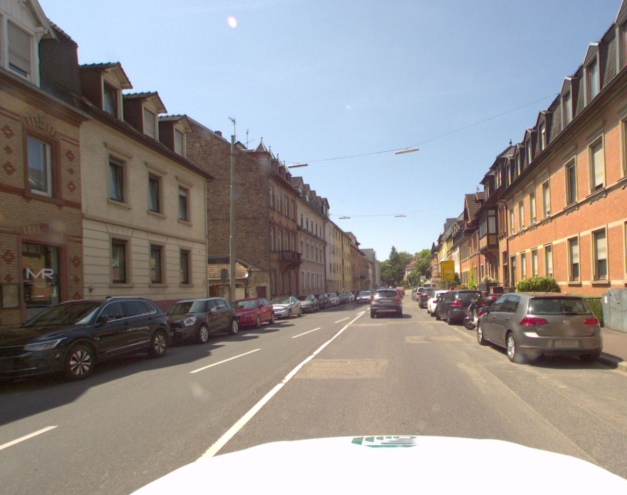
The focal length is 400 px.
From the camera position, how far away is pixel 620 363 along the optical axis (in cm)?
655

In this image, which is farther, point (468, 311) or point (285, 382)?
point (468, 311)

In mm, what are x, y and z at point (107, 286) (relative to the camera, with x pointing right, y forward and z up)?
(-7630, 16578, -1558)

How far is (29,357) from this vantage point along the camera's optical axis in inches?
318

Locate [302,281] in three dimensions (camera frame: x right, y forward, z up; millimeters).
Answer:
(-881, 43931, -3738)

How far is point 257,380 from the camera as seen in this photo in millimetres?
7431

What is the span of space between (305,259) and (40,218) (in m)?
32.8

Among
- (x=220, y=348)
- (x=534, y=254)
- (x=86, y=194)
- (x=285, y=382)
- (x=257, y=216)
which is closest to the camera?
(x=285, y=382)

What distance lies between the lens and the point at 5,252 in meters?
13.0

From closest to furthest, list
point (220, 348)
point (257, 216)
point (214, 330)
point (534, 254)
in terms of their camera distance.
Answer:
point (220, 348)
point (214, 330)
point (534, 254)
point (257, 216)

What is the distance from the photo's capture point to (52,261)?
49.2 feet

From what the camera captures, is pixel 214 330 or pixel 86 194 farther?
pixel 86 194

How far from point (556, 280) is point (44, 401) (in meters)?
19.3

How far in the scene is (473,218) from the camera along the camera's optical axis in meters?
34.1

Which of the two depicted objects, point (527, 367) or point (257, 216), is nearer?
point (527, 367)

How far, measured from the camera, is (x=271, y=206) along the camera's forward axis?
119 feet

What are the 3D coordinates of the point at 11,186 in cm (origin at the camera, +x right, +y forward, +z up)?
(-854, 1340, 165)

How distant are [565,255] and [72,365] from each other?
17992 millimetres

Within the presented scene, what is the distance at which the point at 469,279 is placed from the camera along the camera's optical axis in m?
46.8

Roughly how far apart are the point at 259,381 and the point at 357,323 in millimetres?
12874

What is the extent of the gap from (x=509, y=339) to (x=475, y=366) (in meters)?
0.93

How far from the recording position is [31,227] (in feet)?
45.5

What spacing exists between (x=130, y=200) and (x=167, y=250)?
3.10 m
